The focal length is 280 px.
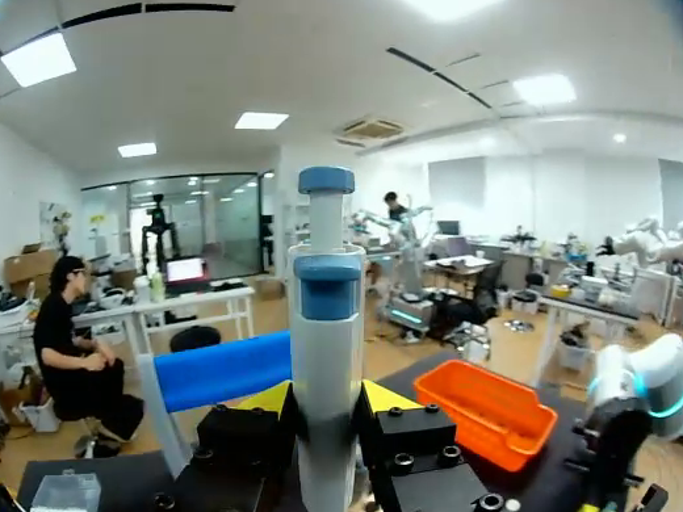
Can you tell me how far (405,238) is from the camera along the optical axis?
3.037 m

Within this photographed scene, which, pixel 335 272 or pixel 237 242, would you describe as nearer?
pixel 335 272

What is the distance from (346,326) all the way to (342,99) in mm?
3431

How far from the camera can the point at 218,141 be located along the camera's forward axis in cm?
404.9

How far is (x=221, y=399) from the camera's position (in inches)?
10.96

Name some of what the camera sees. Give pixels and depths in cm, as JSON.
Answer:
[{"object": "pipette", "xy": [327, 332], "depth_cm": 7.6}]

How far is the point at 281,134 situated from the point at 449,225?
3.764 metres

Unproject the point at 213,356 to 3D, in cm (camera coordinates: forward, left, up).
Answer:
(28.6, 14.9, -11.6)

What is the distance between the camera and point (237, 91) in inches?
96.81

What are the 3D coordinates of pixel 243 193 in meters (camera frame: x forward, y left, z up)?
(5.658, 2.083, 1.374)

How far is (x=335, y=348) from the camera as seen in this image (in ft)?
0.251

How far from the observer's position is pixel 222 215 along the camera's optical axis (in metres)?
5.467

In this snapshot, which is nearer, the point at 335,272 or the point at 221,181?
the point at 335,272

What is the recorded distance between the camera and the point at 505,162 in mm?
4487

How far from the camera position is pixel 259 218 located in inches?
230.09

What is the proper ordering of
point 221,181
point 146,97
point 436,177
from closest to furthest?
point 146,97, point 221,181, point 436,177

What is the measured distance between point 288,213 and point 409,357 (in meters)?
3.407

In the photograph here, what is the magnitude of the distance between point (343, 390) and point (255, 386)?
27.4 centimetres
